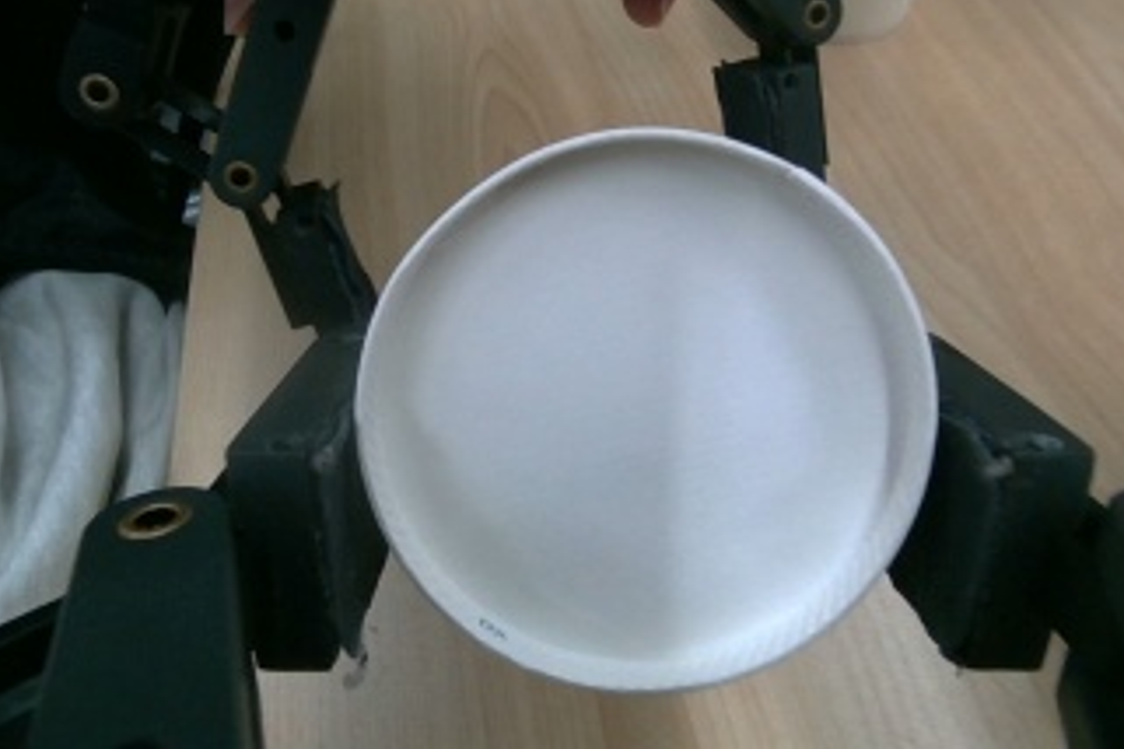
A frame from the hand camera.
7.1 cm wide hole, the white paper cup at <646, 407> pass or not
(Y/N)

Y

Quick one: depth of the white paper cup at <646, 407>, in cm?

The depth is 7.6 cm.

